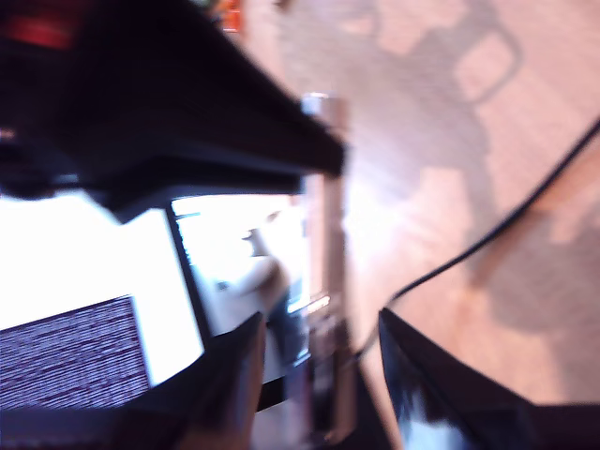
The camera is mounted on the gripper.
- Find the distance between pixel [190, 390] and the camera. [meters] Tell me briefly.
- The range from the camera to pixel [190, 390] is 0.086 m.
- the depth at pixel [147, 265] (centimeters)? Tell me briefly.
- The camera sees pixel [147, 265] at a depth of 41.2 cm.
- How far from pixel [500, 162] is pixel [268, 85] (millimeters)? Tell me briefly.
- The distance of pixel [268, 85] from pixel [500, 162] is about 153 mm.
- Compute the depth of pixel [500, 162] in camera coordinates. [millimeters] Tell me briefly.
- Pixel [500, 162] has a depth from the camera of 229 mm.
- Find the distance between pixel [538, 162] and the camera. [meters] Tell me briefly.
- The z-distance from the camera to pixel [538, 162] is 0.210 m.
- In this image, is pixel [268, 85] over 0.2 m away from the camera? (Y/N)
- N
